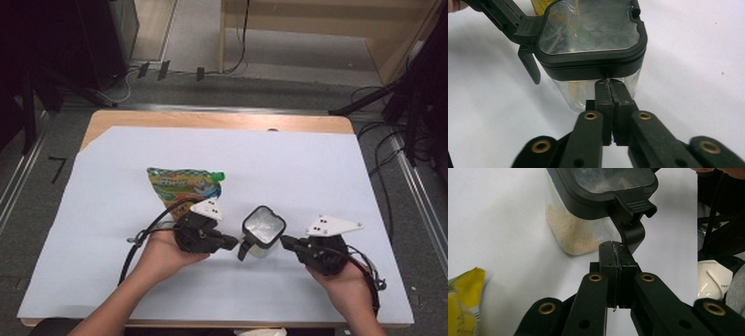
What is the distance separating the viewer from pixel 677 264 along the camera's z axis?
20.2 cm

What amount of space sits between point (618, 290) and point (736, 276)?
25.2cm

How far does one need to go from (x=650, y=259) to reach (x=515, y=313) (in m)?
0.16

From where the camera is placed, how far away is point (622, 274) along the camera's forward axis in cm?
7.8

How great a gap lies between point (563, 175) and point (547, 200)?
0.10m

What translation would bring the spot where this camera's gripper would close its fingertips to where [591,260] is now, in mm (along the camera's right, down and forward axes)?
(-16, 7, 58)

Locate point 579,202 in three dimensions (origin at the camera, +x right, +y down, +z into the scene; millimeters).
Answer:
(-11, -31, 95)

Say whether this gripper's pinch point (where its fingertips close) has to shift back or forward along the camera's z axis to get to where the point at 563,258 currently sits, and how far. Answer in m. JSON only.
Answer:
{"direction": "forward", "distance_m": 0.050}

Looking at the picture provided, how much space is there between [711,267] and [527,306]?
0.25 meters

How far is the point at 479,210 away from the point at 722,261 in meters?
0.36

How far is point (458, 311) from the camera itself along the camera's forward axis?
0.08 meters

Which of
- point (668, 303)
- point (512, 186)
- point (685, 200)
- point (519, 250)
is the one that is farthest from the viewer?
point (685, 200)

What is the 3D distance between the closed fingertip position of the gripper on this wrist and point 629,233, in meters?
0.03

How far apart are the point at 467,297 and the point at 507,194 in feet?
0.41

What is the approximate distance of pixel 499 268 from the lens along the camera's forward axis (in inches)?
5.52

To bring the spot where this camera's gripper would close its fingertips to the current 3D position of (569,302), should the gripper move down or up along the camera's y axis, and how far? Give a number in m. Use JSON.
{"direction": "down", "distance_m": 0.020}

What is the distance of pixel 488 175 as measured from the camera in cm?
18.1

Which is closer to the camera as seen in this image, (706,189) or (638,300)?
(638,300)

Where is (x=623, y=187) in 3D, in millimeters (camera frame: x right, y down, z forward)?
(18, -43, 103)

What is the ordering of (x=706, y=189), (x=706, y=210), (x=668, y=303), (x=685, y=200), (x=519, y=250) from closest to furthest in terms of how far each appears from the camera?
1. (x=668, y=303)
2. (x=519, y=250)
3. (x=685, y=200)
4. (x=706, y=189)
5. (x=706, y=210)

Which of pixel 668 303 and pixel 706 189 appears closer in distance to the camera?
pixel 668 303

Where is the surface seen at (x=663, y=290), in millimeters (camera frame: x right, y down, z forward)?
(28, 16, 63)

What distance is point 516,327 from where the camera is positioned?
0.409ft

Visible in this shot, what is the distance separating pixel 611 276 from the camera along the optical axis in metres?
0.08

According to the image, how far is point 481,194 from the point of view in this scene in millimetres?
167

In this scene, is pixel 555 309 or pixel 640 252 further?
pixel 640 252

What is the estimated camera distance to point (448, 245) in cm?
13.7
